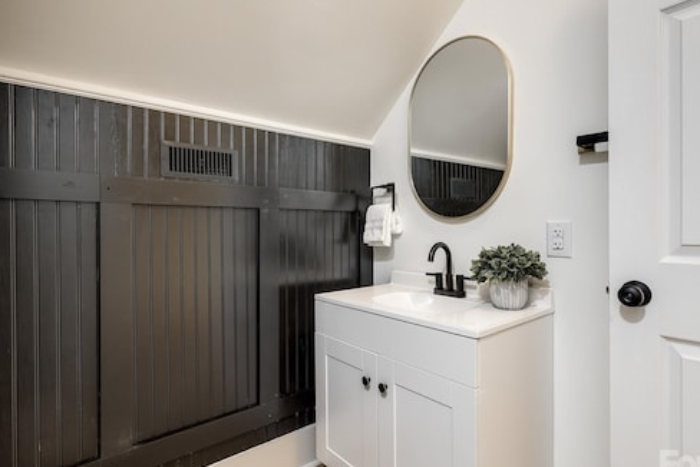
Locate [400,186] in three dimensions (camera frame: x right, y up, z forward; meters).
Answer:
(0.28, 0.25, 2.06)

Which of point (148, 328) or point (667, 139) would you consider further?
point (148, 328)

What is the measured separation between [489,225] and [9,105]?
1.79 metres

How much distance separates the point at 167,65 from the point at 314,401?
165 cm

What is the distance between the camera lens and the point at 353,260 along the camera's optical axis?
85.0 inches

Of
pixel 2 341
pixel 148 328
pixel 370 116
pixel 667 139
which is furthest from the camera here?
pixel 370 116

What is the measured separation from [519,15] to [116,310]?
1945 mm

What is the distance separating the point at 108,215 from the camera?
1.36 m

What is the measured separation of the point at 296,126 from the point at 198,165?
54cm

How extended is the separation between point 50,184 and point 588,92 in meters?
1.88

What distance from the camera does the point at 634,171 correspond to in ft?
3.42

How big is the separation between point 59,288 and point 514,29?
1.97 meters

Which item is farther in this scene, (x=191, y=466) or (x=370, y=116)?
(x=370, y=116)

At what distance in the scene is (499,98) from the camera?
163 cm

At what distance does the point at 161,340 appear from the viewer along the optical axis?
148cm

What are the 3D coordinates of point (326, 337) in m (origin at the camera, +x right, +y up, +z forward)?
(-0.11, -0.48, 1.76)

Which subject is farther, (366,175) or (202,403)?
(366,175)

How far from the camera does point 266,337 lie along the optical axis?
1.76 meters

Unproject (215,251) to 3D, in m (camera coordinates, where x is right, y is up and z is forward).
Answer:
(-0.57, -0.07, 1.61)

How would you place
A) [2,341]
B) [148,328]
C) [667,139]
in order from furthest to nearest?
[148,328], [2,341], [667,139]

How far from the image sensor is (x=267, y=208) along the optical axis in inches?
69.3

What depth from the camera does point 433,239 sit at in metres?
1.90

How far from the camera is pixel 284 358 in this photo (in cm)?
184
